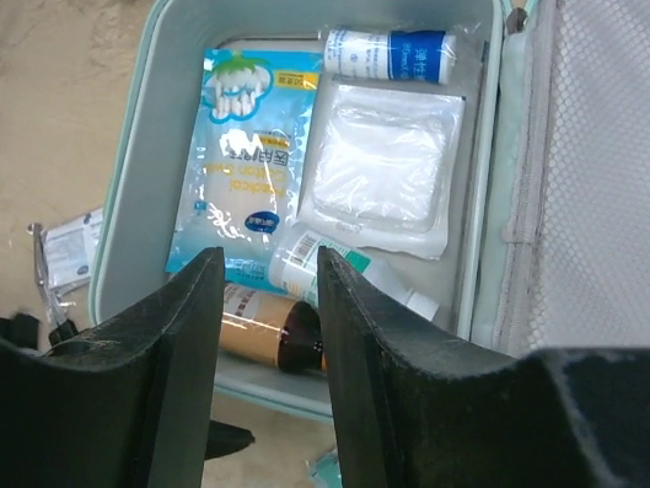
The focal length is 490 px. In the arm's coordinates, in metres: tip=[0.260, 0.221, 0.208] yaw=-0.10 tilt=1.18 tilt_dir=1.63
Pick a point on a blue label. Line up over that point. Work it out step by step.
Blue label: at (264, 223)
Going straight down, the gripper lands at: (381, 300)
Gap right in the image ≈ -0.074 m
Gap up in the image ≈ 0.054 m
Image right, in the arm's axes = (cos(yaw), sin(yaw)) = (cos(-0.10), sin(-0.10)) = (0.995, -0.100)
Image up, in the arm's axes = (-sin(yaw), cos(yaw)) = (0.100, 0.995)
Move = gap right * image right + gap up * image up = -0.074 * (0.995, -0.100) + 0.054 * (0.100, 0.995) = (-0.068, 0.061) m
New position = tip + move = (0.260, 0.221) + (-0.068, 0.061) = (0.192, 0.282) m
Length of the move = sqrt((-0.068)^2 + 0.061^2) = 0.091 m
Lined up before moving (within 0.02 m)? 0.091 >= 0.02, so no
